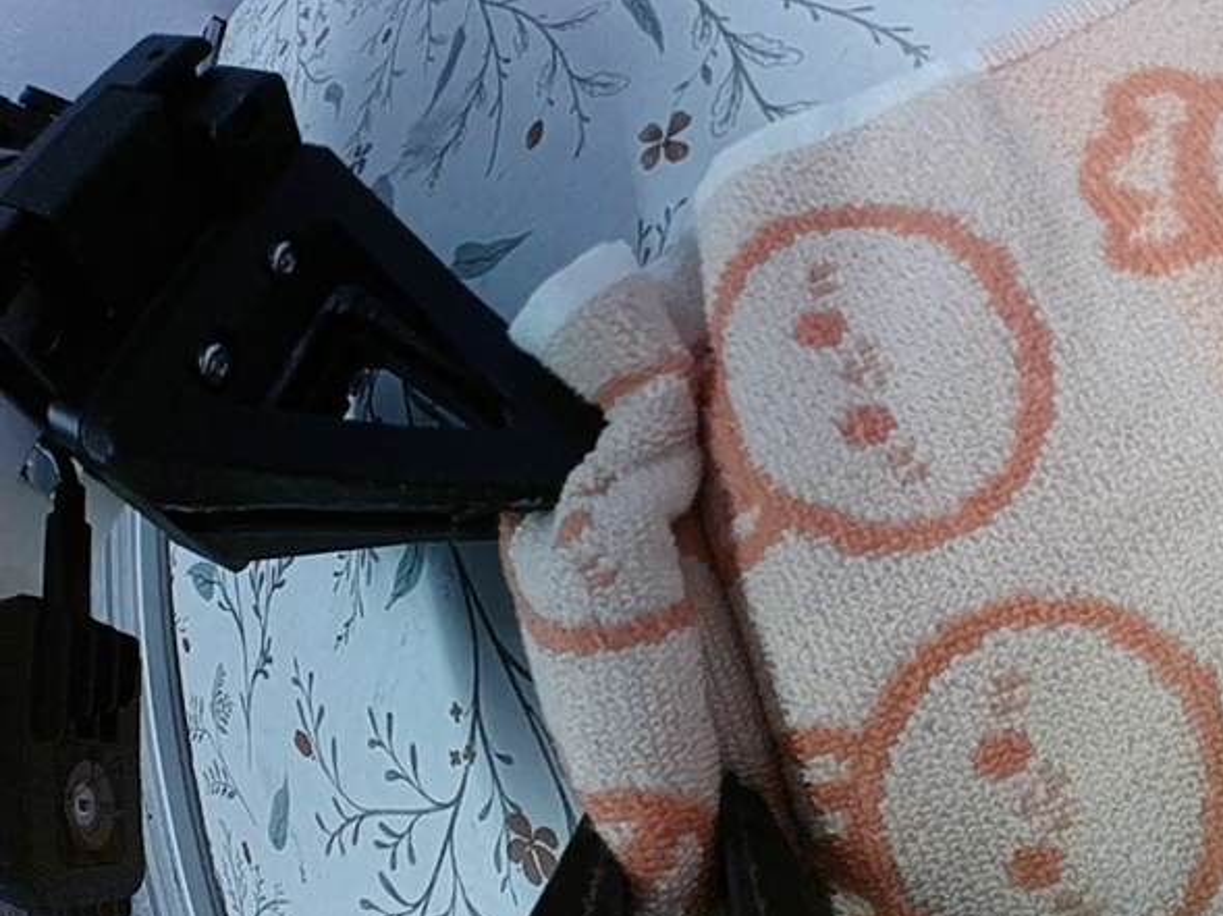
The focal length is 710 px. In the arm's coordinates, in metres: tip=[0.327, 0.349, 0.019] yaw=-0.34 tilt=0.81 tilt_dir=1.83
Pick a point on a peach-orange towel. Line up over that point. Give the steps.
Peach-orange towel: pixel (935, 541)
Where the gripper would land: (679, 818)
Offset right in the image ≈ 0.037 m
Offset up in the image ≈ 0.039 m
Image right, in the arm's axes = (cos(yaw), sin(yaw)) = (cos(-0.34), sin(-0.34)) = (0.943, -0.333)
Image up, in the arm's axes = (-sin(yaw), cos(yaw)) = (0.333, 0.943)
Move = offset right × image right + offset up × image up = 0.037 × (0.943, -0.333) + 0.039 × (0.333, 0.943) = (0.048, 0.024) m
New position = tip + move = (0.327, 0.349) + (0.048, 0.024) = (0.375, 0.373) m
Distance to move = √(0.048² + 0.024²) = 0.054 m
Lined up before moving (within 0.02 m)? 0.054 ≥ 0.02, so no
